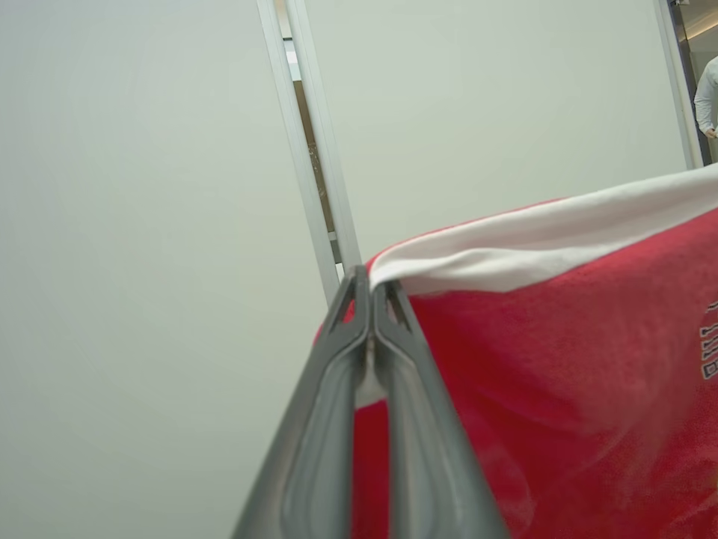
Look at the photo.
| point-to-point distance the surface at [111, 454]–the surface at [343, 31] (centimetres) | 84.3 |
| the surface at [425, 91] camera depth (centimetres) | 73.0 |
| dist the surface at [248, 81] to the surface at [425, 91] (centimetres) | 34.9 |
| closer to viewer the surface at [111, 454] vs the surface at [343, 31] | surface at [111, 454] |
| sensor-to-surface at [307, 126] distance (centimetres) | 66.1 |
